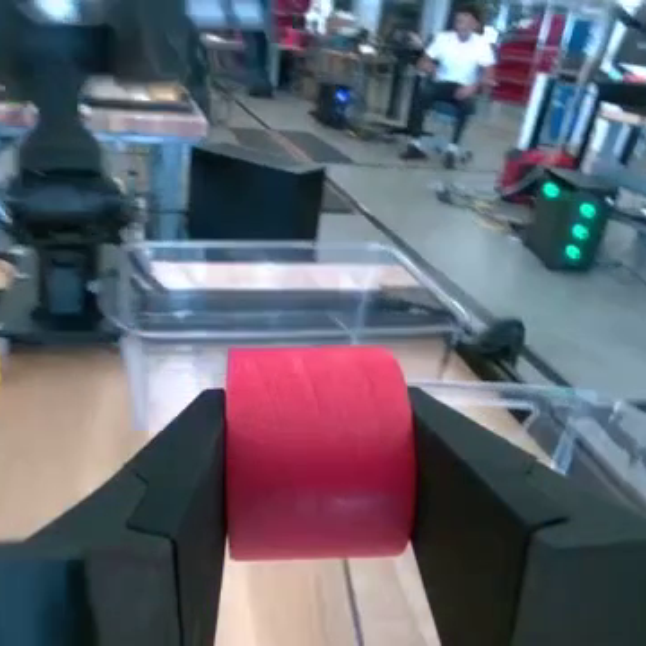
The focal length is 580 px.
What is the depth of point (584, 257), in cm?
308.3
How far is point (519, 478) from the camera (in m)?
0.070
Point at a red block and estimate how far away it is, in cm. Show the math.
Location: (318, 451)
Edge pixels: (321, 347), (321, 558)
Size in pixels = 558 - 347 = 211 px
Real size ~ 3.5 cm
Depth = focal length * real size / size in pixels = 580 * 3.5 / 211 = 9.6 cm
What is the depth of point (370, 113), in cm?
509.5
